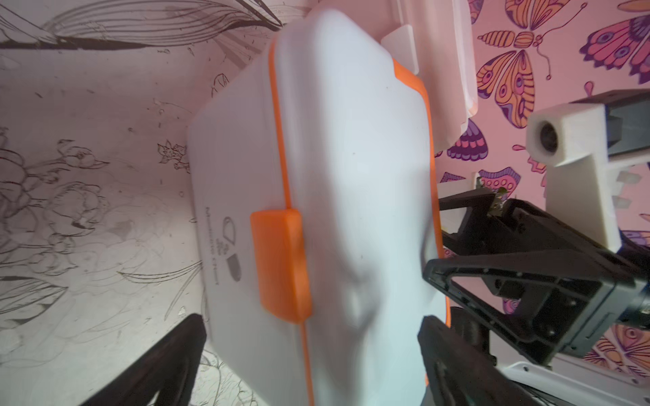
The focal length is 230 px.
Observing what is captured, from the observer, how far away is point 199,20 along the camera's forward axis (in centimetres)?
20.9

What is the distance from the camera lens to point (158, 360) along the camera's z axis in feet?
0.210

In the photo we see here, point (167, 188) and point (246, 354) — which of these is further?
point (167, 188)

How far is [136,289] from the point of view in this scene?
0.532 ft

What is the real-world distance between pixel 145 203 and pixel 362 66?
0.566 feet

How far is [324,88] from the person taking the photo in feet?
0.299

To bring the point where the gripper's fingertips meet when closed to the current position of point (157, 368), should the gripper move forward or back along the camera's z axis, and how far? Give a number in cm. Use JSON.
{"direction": "back", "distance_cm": 3.3}

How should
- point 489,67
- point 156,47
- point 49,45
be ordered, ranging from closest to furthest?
point 49,45 → point 156,47 → point 489,67

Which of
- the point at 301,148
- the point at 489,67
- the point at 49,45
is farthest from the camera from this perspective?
the point at 489,67

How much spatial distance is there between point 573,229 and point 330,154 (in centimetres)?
18.5

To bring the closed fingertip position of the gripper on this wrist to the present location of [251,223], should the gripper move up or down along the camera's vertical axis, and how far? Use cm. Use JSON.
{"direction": "up", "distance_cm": 3.9}

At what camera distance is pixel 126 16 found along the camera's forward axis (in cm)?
16.9

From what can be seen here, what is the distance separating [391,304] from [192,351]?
0.302 feet

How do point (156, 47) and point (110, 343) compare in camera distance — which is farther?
point (156, 47)

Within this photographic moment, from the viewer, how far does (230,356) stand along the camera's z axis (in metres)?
0.167

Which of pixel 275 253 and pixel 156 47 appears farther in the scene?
pixel 156 47

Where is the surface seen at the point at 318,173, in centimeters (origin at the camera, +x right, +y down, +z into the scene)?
(0.2, -1.0, 9.5)

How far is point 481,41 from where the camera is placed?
0.546 meters

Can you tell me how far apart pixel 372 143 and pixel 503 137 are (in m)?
0.627

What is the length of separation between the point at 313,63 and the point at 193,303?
192 mm

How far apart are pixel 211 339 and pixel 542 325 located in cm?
23.5

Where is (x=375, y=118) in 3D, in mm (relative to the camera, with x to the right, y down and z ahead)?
(30, -37, 112)

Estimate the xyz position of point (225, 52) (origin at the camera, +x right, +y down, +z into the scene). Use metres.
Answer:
(-0.087, -0.137, 0.226)

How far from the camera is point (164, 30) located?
7.35 inches

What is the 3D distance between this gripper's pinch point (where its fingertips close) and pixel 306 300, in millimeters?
11

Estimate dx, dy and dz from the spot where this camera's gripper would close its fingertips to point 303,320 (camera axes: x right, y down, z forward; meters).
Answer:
(-0.005, 0.001, 0.008)

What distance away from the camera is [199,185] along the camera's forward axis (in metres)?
0.175
